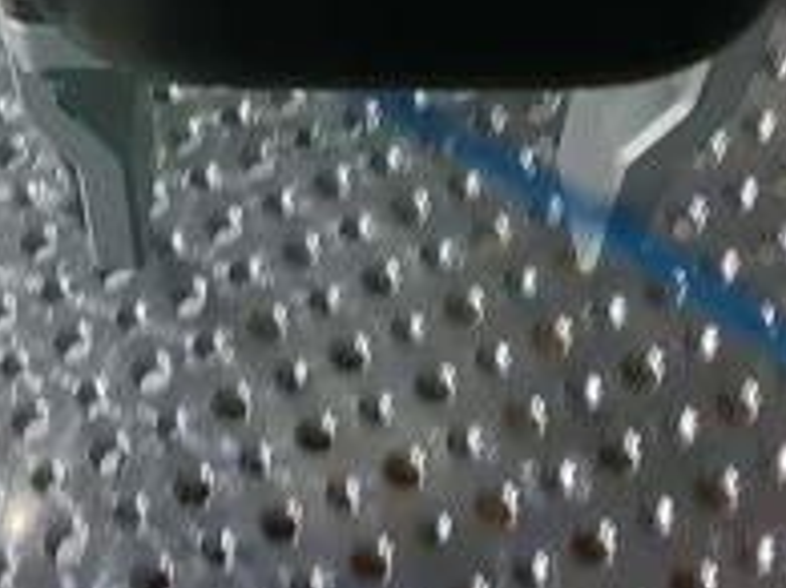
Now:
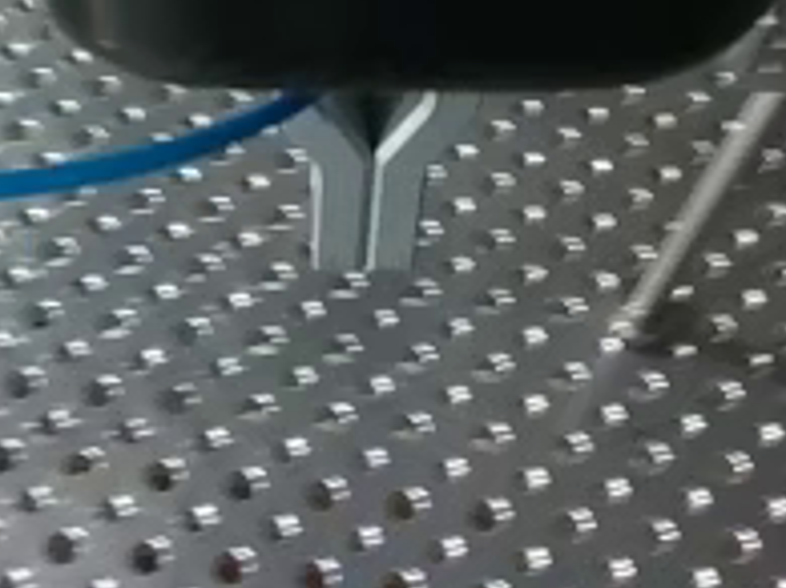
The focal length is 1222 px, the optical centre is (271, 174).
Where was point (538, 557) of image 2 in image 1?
out of view
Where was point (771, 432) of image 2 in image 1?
out of view
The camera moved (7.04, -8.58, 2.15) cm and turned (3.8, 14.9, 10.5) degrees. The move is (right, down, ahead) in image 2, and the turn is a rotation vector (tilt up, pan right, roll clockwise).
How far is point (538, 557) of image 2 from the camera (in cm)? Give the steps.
Match in image 1: out of view, so can't triangulate
Estimated depth ≈ 29.3 cm
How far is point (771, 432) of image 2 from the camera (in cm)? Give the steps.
Match in image 1: out of view, so can't triangulate
Estimated depth ≈ 31.8 cm
